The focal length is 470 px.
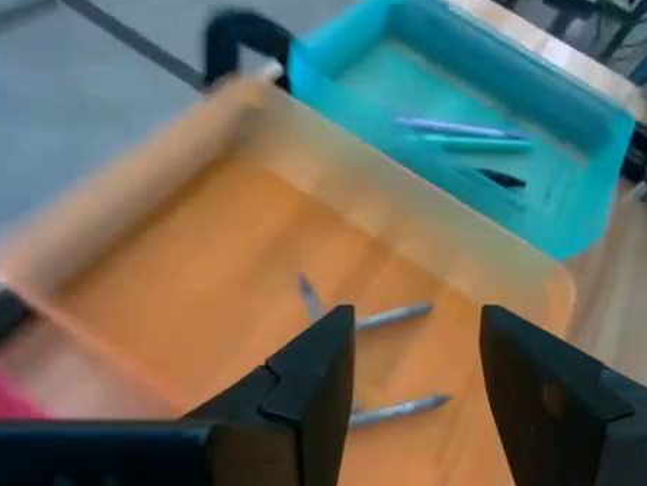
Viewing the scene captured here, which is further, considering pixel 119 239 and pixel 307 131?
pixel 307 131

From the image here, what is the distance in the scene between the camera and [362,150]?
0.31m

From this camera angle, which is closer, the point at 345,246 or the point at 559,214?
the point at 345,246

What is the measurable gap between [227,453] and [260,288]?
0.26m

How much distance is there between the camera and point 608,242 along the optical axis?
38.1 centimetres

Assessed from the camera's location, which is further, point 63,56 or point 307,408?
point 63,56

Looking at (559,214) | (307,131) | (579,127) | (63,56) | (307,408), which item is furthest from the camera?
(63,56)

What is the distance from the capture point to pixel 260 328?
28.5 centimetres

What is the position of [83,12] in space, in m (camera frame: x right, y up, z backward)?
(-0.783, 0.761, -1.659)

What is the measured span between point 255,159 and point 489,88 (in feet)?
0.82

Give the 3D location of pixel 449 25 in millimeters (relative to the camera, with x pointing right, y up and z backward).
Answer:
(121, 208, -438)

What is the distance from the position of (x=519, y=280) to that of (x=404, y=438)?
0.410ft

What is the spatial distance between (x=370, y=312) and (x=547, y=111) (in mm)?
284

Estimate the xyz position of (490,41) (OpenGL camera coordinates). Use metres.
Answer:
(0.158, 0.190, -0.427)

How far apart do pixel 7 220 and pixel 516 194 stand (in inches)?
48.09

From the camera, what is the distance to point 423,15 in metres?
0.44

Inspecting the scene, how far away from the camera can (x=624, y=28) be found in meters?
2.02

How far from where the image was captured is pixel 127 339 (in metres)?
0.27

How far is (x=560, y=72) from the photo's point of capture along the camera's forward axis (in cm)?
41.0

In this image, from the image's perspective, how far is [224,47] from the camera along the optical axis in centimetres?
39.5

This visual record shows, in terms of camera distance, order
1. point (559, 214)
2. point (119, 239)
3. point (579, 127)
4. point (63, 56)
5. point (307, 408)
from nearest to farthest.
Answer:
point (307, 408) → point (119, 239) → point (559, 214) → point (579, 127) → point (63, 56)

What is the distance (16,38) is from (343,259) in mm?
1651

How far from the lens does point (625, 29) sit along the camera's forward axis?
79.38 inches
